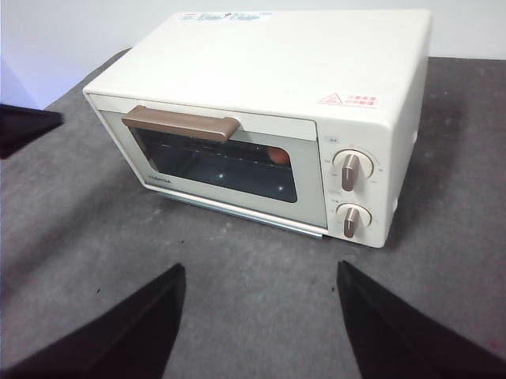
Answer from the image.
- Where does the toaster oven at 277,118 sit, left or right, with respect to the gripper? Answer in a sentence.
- Compared with the jaws, the toaster oven at 277,118 is off to the right.
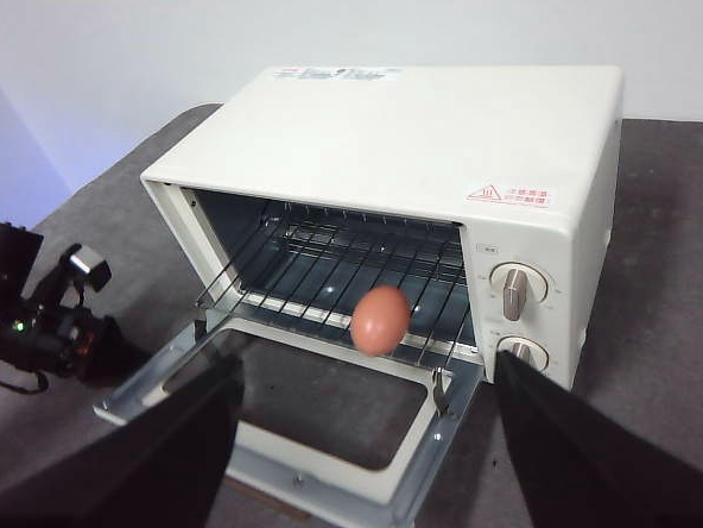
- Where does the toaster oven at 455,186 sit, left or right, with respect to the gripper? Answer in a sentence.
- Compared with the jaws, the toaster oven at 455,186 is off to the right.
